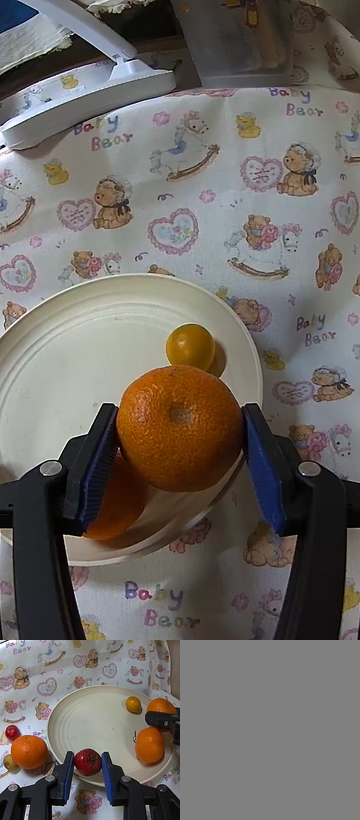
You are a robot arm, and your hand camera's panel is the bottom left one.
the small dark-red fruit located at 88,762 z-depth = 105 mm
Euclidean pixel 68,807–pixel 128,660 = 289 mm
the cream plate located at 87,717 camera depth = 209 mm
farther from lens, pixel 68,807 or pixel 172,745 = pixel 172,745
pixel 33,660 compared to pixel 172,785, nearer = pixel 172,785
